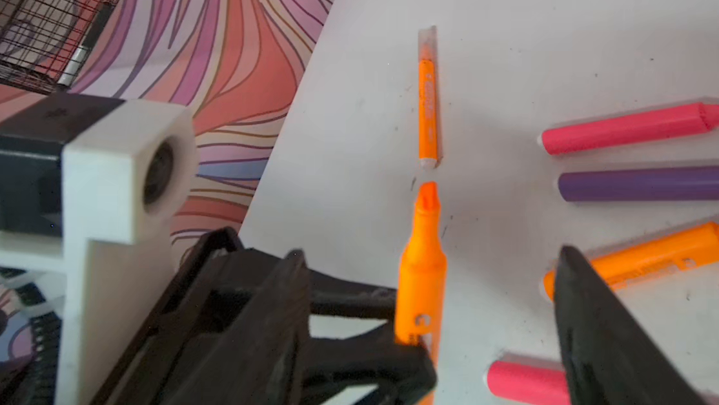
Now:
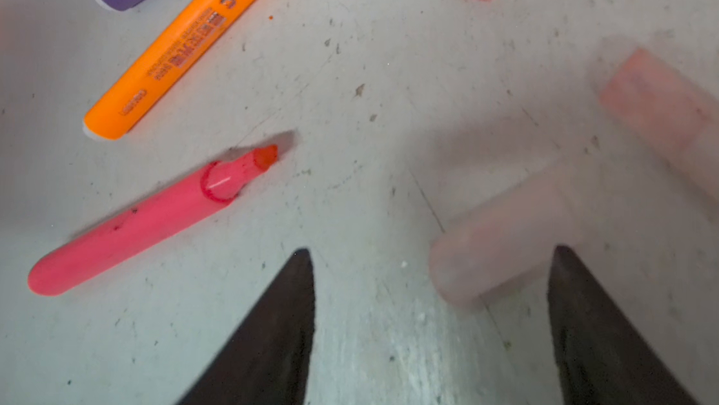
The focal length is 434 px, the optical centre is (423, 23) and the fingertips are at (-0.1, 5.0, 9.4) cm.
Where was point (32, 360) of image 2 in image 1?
out of view
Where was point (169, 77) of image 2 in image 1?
[615, 285]
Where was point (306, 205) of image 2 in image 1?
out of view
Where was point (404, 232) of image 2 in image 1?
out of view
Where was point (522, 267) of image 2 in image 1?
out of view
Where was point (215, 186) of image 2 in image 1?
out of view
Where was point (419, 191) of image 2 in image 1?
out of view
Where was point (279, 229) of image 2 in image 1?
out of view
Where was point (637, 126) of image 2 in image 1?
out of view
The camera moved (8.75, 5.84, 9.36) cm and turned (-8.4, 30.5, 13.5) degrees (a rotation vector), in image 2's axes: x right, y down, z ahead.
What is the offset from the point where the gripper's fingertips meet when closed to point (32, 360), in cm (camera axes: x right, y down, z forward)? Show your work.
Same point in image 1: out of view, so can't triangulate
Estimated depth ≈ 17.5 cm
Right of the camera ≈ -15.8 cm
Down from the camera ≈ 12.8 cm
Offset = (right, down, depth) − fingertips = (-15.8, 12.8, 17.5) − (-0.1, 5.0, 9.4) = (-15.7, 7.8, 8.1) cm
Between the fingers? no
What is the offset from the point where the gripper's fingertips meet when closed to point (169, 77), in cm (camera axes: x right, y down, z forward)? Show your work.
Same point in image 1: (615, 285)
Lens distortion: small
With the camera's turn undone = (615, 285) rotated by (8.4, -30.5, -13.5) degrees = (409, 165)
Shift in x = 409 − 169 = 240 px
Pixels from centre = 409 − 423 = -14 px
Depth = (focal length × move right − pixels from centre × move ahead) ÷ shift = (434 × 8.75 − (-14) × 9.36) ÷ 240 = (3797.5 − (-131.04)) ÷ 240 = 3928.54 ÷ 240 = 16.4 cm
Right of the camera = (x − centre x) × depth ÷ focal length = (169 − 423) × 16.4 ÷ 434 = -9.6 cm
Down from the camera = (y − centre y) × depth ÷ focal length = (77 − 23) × 16.4 ÷ 434 = 2.0 cm
Offset = (right, down, depth) − fingertips = (-9.6, 2.0, 16.4) − (-0.1, 5.0, 9.4) = (-9.5, -3.0, 7.0) cm
Between the fingers? no
